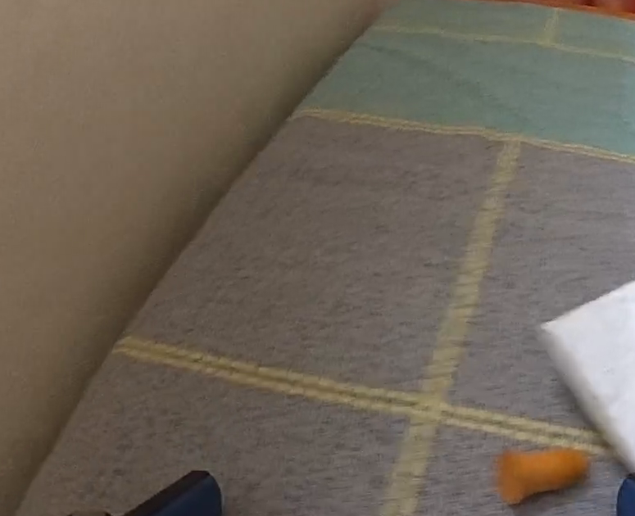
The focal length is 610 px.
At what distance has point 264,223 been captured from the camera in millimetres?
247

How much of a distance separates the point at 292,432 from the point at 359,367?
3.0 centimetres

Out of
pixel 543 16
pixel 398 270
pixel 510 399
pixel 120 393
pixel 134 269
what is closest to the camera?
pixel 510 399

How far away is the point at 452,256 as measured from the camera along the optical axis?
0.215 metres

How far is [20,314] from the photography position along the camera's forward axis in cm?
18.7

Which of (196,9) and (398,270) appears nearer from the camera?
(398,270)

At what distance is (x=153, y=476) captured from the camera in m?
0.165

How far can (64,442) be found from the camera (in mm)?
180

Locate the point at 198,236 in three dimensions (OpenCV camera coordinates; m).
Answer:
(-0.049, -0.009, 0.249)

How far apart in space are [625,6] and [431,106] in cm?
54.3

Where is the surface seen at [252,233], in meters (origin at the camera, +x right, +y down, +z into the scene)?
(-0.026, -0.010, 0.243)

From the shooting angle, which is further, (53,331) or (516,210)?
(516,210)

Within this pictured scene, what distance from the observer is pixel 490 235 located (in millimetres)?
222

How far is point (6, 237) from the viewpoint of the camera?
179 mm

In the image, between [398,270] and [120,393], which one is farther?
[398,270]

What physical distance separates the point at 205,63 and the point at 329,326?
0.465 feet

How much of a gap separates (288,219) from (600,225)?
0.123m

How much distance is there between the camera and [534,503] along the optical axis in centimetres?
14.0

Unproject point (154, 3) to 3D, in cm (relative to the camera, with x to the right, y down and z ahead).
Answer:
(-6.8, -10.2, 22.5)

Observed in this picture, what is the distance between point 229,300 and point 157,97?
0.091 metres

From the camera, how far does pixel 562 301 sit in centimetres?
19.1

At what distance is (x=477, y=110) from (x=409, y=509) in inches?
8.37

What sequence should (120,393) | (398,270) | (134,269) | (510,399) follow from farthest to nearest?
1. (134,269)
2. (398,270)
3. (120,393)
4. (510,399)
